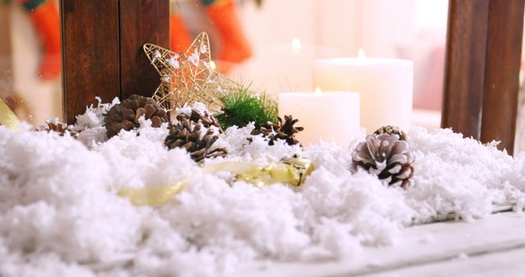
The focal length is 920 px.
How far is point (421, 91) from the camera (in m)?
1.088
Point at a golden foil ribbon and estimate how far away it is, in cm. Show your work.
Location: (239, 169)
Opposite edges: (119, 195), (312, 164)
Span in pixels = √((312 - 119)² + (195 - 164)²) = 195 px
Physical span ≈ 15.2 cm
Distance = focal length × physical span / span in pixels = 920 × 15.2 / 195 = 71.7 cm
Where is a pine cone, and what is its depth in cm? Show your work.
Location: (133, 114)
Opposite edges: (104, 121), (161, 107)
Span in pixels = √((161 - 104)² + (121 - 107)²) = 59 px
Physical span ≈ 5.3 cm
Distance = focal length × physical span / span in pixels = 920 × 5.3 / 59 = 82.6 cm
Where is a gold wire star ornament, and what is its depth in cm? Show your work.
Location: (189, 76)
Opposite edges: (144, 52), (225, 93)
Span in pixels = √((225 - 144)² + (93 - 52)²) = 91 px
Physical span ≈ 9.1 cm
Distance = focal length × physical span / span in pixels = 920 × 9.1 / 91 = 92.0 cm
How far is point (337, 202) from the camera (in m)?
0.671
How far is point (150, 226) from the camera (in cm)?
64.0
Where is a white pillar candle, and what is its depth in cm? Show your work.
Location: (372, 87)
Opposite edges: (315, 61), (411, 106)
Span in pixels = √((411 - 315)² + (106 - 61)²) = 106 px
Physical span ≈ 10.4 cm
Distance = focal length × physical span / span in pixels = 920 × 10.4 / 106 = 90.3 cm
